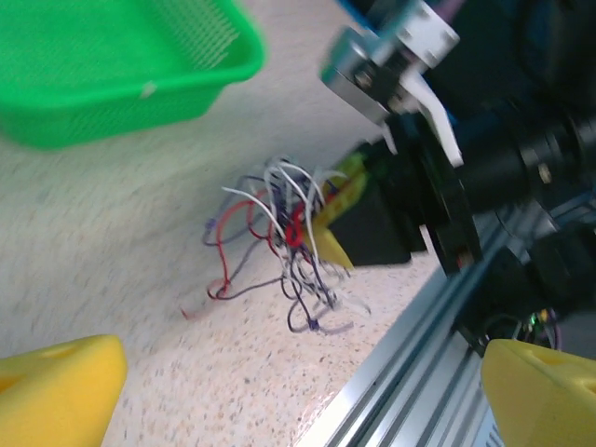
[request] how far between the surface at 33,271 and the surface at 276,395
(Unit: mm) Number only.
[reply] 206
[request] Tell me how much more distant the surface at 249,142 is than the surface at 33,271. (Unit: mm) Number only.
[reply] 160
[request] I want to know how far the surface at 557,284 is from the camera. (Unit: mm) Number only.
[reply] 384
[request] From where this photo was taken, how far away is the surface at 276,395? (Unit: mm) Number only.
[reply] 294
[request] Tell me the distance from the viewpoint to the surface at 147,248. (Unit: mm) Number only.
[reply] 306
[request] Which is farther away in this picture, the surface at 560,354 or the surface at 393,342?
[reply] surface at 393,342
